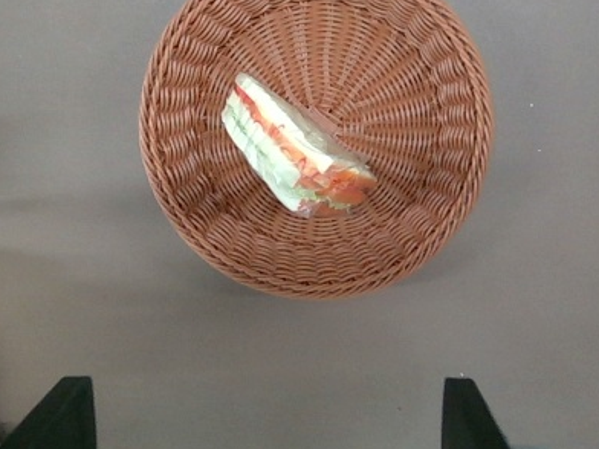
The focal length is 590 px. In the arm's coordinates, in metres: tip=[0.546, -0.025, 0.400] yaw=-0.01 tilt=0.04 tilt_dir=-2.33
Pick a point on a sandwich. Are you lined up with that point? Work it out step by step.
Sandwich: pixel (297, 147)
Going straight down, the gripper lands at: (308, 197)
Error right in the picture ≈ -0.008 m
Error up in the picture ≈ 0.034 m
Picture right, in the arm's axes = (cos(yaw), sin(yaw)) = (cos(-0.01), sin(-0.01)) = (1.000, -0.010)
Picture up, in the arm's axes = (-sin(yaw), cos(yaw)) = (0.010, 1.000)
Move = error right * picture right + error up * picture up = -0.008 * (1.000, -0.010) + 0.034 * (0.010, 1.000) = (-0.008, 0.034) m
Target = tip + move = (0.546, -0.025) + (-0.008, 0.034) = (0.538, 0.009) m
Length of the move = sqrt((-0.008)^2 + 0.034^2) = 0.035 m
Lined up (within 0.02 m)? 0.035 >= 0.02, so no
